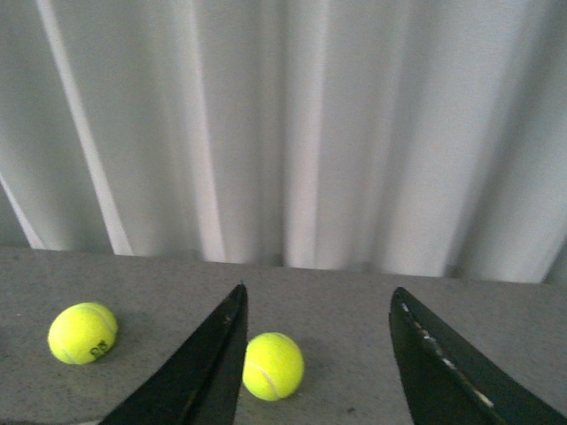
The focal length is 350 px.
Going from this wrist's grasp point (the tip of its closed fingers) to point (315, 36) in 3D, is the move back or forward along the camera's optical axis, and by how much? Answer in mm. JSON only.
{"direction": "forward", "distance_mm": 277}

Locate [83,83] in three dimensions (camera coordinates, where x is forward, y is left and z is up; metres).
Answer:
(0.429, 0.245, 0.164)

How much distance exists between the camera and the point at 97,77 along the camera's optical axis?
1.419 ft

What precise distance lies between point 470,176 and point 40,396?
0.573m

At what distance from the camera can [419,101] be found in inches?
17.04

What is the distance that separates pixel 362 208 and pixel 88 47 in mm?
415

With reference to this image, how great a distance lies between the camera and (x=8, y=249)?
2.014ft

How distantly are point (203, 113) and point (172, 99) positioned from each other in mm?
64

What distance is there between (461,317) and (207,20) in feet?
1.626

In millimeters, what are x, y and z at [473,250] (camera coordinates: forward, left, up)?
(566, -306, -54)

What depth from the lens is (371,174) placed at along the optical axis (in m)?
0.505

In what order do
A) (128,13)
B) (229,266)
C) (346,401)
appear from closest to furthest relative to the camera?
(346,401) < (128,13) < (229,266)

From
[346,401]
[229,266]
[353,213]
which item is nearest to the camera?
[346,401]

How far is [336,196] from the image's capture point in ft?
1.632

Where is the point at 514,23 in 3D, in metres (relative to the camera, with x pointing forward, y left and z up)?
(0.352, -0.232, 0.195)

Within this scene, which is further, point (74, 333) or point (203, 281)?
point (203, 281)

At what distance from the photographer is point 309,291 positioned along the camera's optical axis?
0.531 meters

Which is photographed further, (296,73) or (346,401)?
(296,73)

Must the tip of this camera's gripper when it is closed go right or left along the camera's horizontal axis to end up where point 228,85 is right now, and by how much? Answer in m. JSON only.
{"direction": "left", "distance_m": 0.076}

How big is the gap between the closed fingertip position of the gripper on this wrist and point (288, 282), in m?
0.456

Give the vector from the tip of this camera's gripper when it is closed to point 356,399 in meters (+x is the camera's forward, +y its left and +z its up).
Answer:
(0.281, -0.071, -0.177)

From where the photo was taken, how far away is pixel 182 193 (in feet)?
1.814

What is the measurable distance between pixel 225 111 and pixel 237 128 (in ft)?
0.099

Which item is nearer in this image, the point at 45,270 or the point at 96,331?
the point at 96,331

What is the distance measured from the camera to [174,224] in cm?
58.9

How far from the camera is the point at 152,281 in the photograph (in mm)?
547

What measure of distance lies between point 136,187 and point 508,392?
1.769ft
